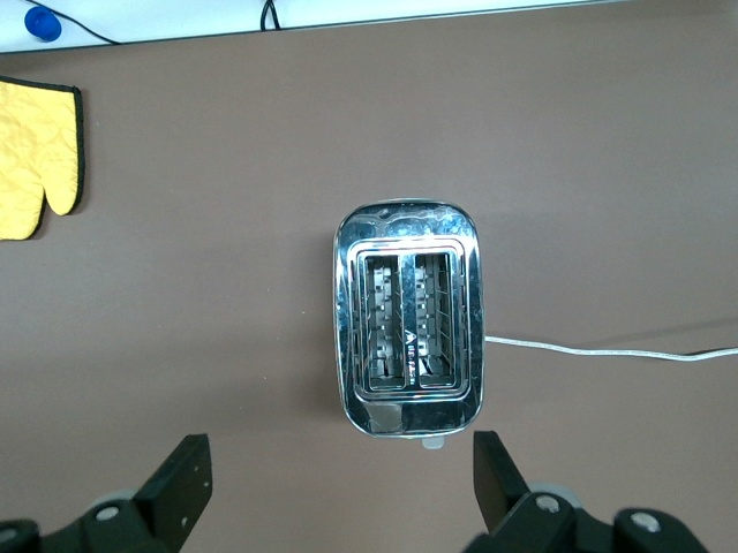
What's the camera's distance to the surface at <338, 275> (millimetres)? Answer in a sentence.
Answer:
In camera coordinates, the surface at <338, 275> has a depth of 458 mm.
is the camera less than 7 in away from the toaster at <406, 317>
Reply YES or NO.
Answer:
NO
